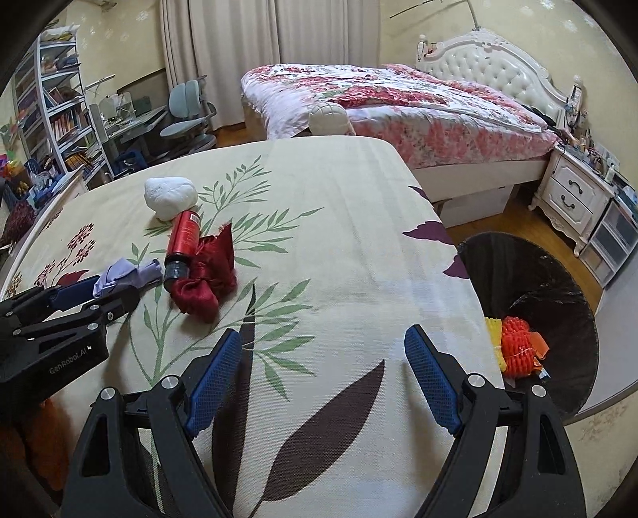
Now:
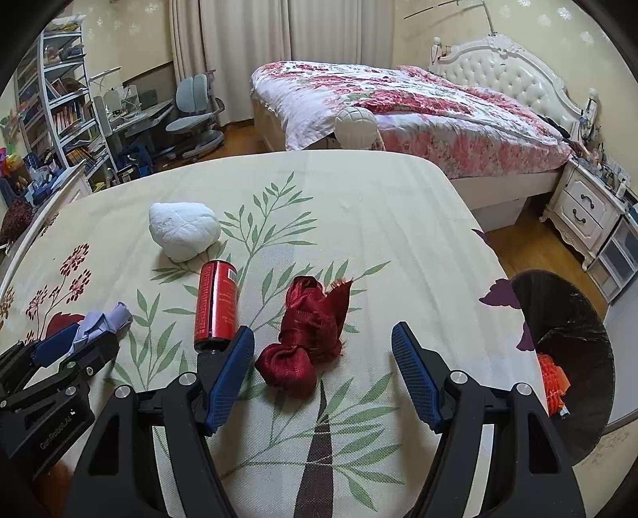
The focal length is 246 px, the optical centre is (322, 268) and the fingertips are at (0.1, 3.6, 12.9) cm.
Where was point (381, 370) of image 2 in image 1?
[300, 278]
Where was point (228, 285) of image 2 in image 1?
[190, 223]
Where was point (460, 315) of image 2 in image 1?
[382, 244]
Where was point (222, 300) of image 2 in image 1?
[185, 231]
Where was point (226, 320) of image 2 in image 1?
[186, 243]
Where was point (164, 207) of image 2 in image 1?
[156, 180]
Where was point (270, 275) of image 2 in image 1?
[230, 222]
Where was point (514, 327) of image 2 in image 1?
[443, 257]
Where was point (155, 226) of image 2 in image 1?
[149, 193]
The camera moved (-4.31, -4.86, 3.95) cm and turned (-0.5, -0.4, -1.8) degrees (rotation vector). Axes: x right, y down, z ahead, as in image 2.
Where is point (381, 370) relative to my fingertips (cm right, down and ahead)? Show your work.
In image 1: (300, 278)
Lens distortion: too large to triangulate
Depth ≈ 11.8 cm
Right of the camera ≈ 3.1 cm
Down from the camera ≈ 5.4 cm
From the fingertips = (right, down, depth) - fingertips = (3.1, 5.4, 11.8) - (0.1, 3.6, 12.9) = (3.0, 1.8, -1.1) cm
If I closed now, would that point be between the fingertips? maybe
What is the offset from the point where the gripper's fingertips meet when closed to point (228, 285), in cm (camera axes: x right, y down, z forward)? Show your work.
In image 1: (190, 223)
Lens distortion: too large to triangulate
Depth ≈ 13.2 cm
Right of the camera ≈ -5.3 cm
Down from the camera ≈ 1.0 cm
From the fingertips = (right, down, depth) - fingertips = (-5.3, 1.0, 13.2) - (0.1, 3.6, 12.9) = (-5.4, -2.6, 0.3) cm
If I closed now, would that point be between the fingertips? no
